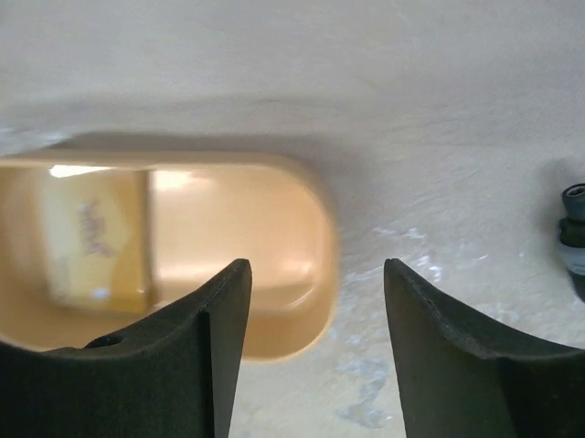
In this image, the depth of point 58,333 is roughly 0.235 m.
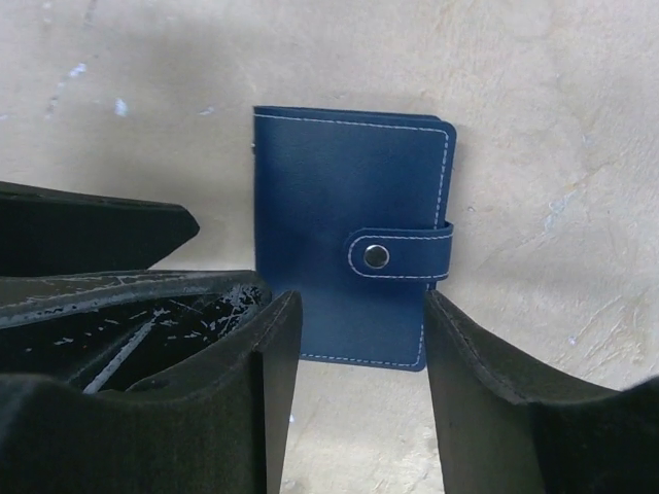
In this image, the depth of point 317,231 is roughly 0.177 m.
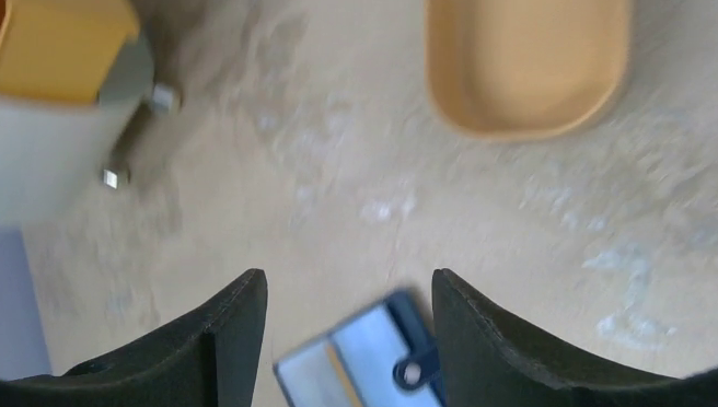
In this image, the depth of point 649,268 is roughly 0.252 m.
